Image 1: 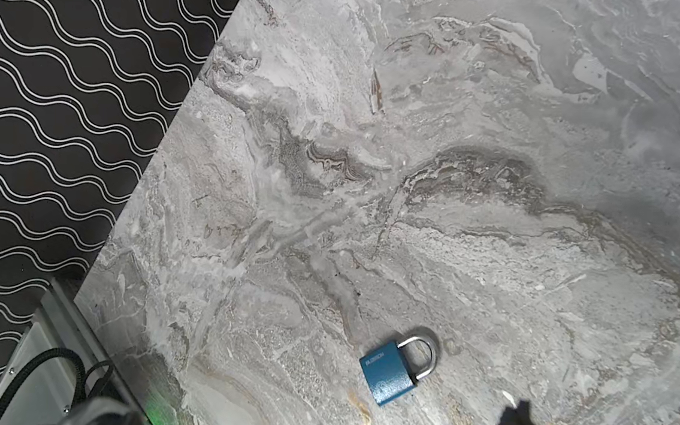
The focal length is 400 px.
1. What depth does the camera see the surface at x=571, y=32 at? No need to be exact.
about 14 inches
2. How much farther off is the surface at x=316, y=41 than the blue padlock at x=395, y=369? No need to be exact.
about 6 inches
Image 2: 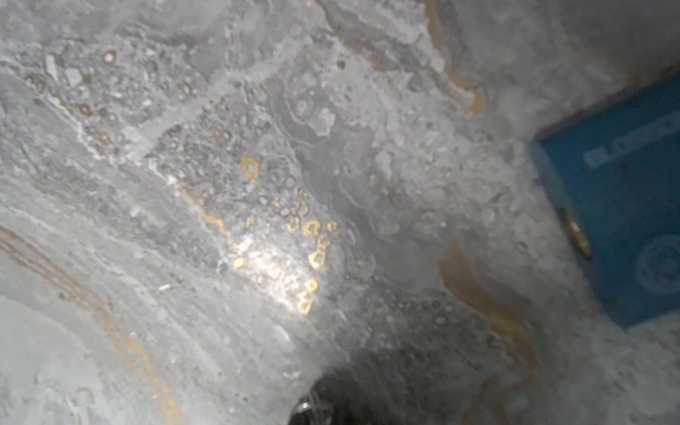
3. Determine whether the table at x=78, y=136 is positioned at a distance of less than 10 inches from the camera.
yep
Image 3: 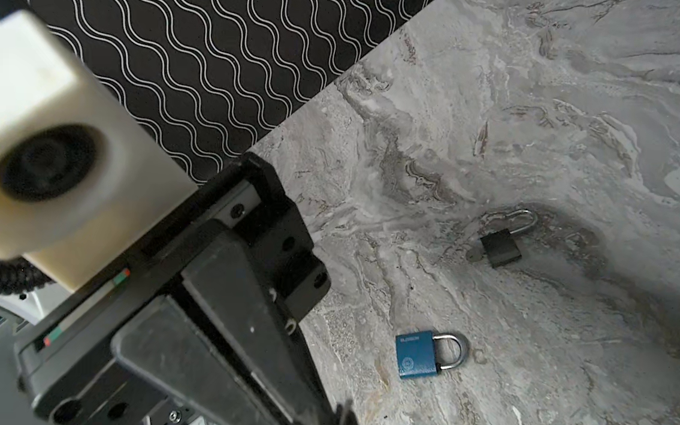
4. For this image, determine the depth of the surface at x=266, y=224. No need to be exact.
about 6 inches
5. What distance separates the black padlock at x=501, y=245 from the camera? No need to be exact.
about 16 inches
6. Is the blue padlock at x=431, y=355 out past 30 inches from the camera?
nope
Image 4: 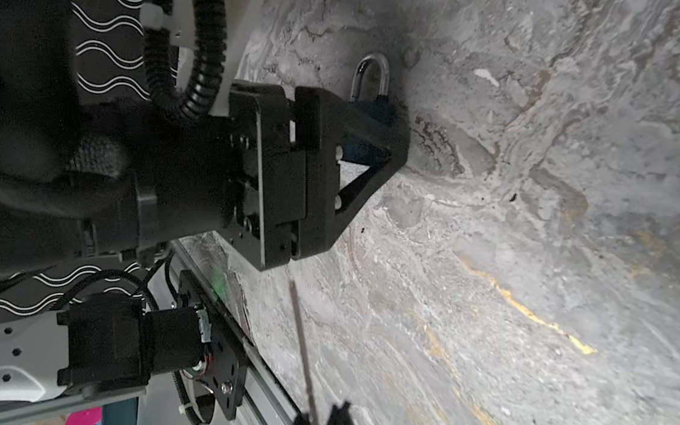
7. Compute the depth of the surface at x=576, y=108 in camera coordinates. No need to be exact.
about 6 inches
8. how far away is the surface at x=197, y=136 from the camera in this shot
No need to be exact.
about 6 inches
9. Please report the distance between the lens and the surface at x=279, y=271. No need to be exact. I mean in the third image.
about 7 inches
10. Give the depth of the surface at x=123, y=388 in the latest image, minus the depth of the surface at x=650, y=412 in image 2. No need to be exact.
11 inches
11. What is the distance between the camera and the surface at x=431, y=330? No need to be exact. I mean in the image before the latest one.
about 15 inches
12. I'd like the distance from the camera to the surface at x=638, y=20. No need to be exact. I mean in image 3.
about 19 inches
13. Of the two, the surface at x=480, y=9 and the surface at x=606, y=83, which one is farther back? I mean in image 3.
the surface at x=480, y=9
